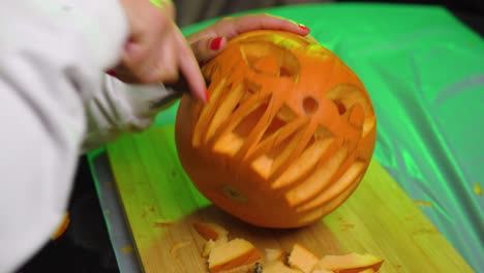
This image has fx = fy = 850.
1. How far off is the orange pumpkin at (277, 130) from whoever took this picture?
approx. 1000 millimetres
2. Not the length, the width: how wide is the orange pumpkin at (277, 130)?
approx. 230 millimetres
